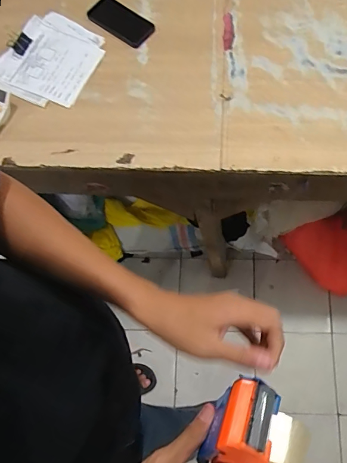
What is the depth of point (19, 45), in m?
0.906
